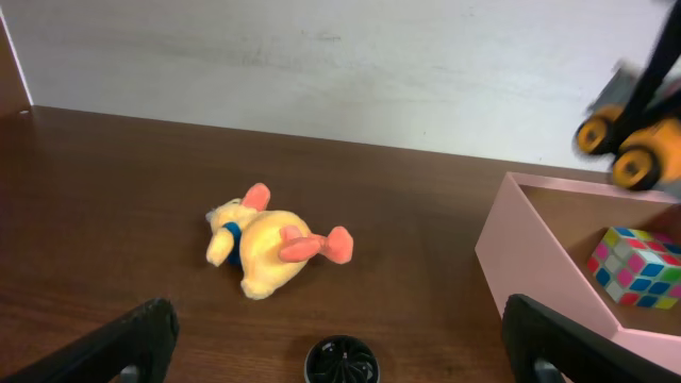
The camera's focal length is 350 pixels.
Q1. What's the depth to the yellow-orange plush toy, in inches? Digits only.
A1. 11.6

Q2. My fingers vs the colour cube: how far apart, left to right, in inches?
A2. 11.2 to the right

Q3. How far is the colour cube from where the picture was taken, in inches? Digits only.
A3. 12.9

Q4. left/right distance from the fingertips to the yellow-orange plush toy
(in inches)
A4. 2.4 to the left

